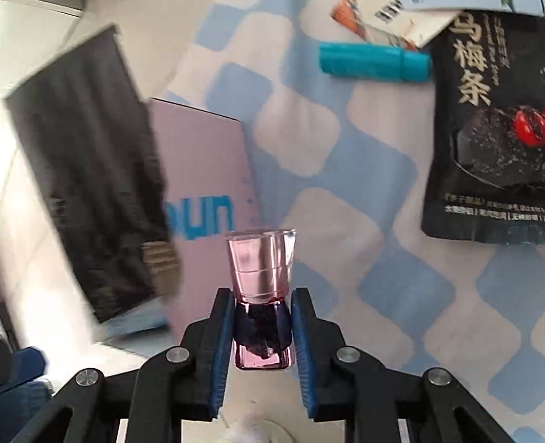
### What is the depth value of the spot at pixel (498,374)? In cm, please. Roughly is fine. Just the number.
15

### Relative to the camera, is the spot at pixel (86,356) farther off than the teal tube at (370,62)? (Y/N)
Y.

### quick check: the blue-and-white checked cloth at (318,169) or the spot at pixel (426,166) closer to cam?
spot at pixel (426,166)

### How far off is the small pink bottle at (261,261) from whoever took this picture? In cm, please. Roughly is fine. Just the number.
10

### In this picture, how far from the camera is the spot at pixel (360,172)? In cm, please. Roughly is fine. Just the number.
19

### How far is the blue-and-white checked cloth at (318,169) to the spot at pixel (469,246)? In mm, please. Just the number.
116

